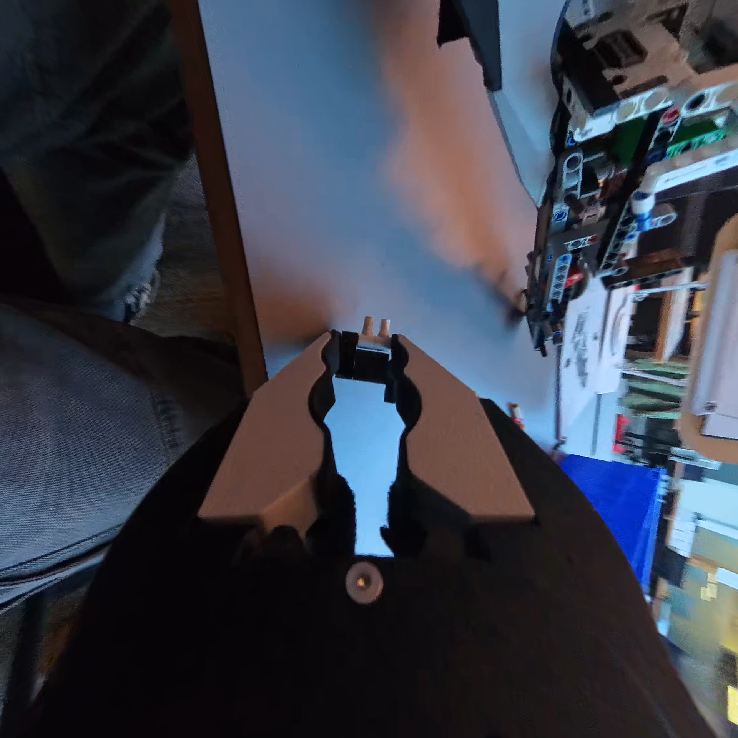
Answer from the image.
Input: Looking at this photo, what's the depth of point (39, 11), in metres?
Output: roughly 0.211 m
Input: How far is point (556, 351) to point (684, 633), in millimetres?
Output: roughly 7126 mm
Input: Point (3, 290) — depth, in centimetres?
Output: roughly 27.6 cm
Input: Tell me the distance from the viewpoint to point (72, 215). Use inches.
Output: roughly 13.7 in
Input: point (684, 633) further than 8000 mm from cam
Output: no
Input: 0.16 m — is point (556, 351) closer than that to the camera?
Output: no
